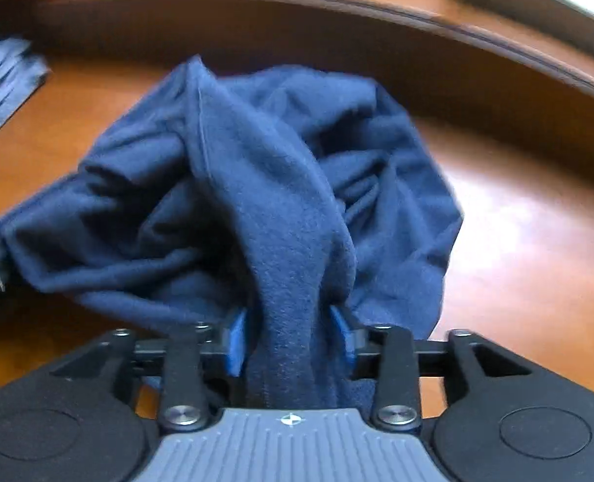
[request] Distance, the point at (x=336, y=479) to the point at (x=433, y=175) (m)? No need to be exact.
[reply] 0.22 m
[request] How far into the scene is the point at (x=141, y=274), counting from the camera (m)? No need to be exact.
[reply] 0.16 m
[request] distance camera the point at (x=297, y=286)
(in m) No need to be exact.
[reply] 0.13 m
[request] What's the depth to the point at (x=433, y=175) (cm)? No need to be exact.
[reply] 23 cm
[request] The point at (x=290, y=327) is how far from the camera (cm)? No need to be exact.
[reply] 12 cm
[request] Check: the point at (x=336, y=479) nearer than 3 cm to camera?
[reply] no
